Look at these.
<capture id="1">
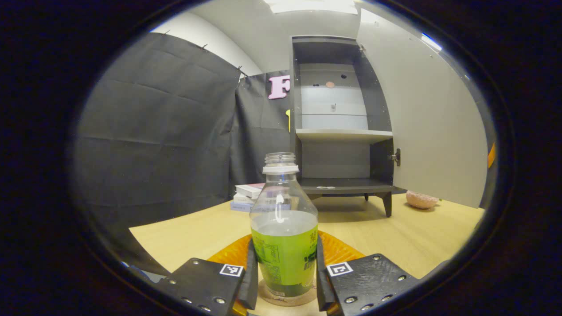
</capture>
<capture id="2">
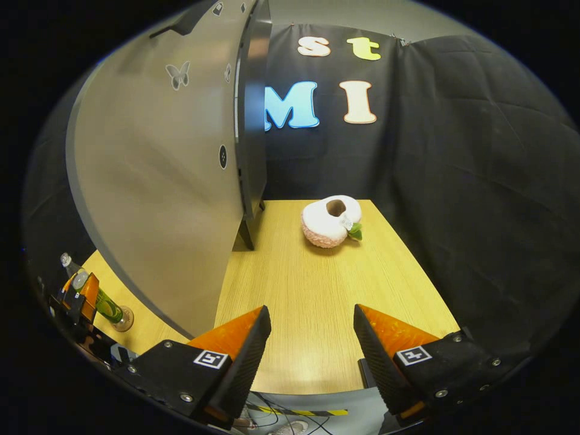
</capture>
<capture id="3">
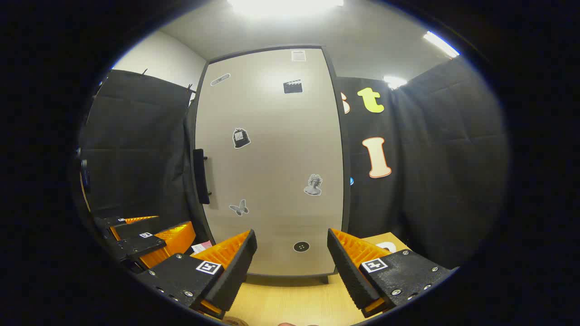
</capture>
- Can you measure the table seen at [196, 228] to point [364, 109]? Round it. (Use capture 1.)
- 1.02 meters
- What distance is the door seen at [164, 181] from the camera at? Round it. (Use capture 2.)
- 0.14 meters
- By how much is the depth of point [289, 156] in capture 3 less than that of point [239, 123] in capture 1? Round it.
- 0.86 meters
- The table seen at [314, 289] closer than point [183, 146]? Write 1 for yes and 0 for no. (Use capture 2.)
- 0
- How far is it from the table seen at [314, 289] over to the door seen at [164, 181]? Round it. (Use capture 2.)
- 0.36 meters
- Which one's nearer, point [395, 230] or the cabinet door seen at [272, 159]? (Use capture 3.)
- The cabinet door seen at [272, 159]
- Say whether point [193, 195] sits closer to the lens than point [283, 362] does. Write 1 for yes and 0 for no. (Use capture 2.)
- 1
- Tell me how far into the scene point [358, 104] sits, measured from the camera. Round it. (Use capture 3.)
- 0.95 meters
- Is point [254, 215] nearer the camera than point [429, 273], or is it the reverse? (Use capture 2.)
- Point [254, 215]
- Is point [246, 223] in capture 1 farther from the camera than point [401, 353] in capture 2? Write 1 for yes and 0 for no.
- 1
